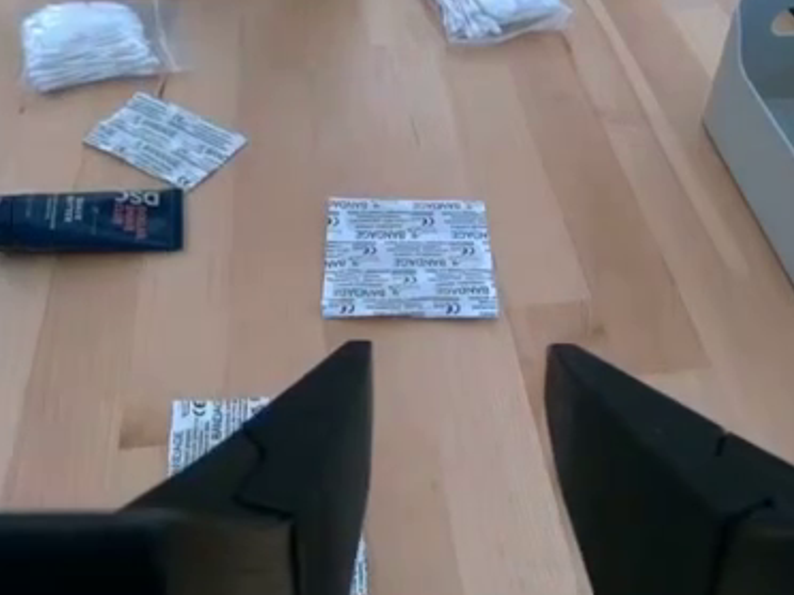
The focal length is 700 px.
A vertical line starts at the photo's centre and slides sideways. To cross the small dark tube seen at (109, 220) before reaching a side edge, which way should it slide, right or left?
left
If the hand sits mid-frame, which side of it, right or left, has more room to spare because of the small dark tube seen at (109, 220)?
right
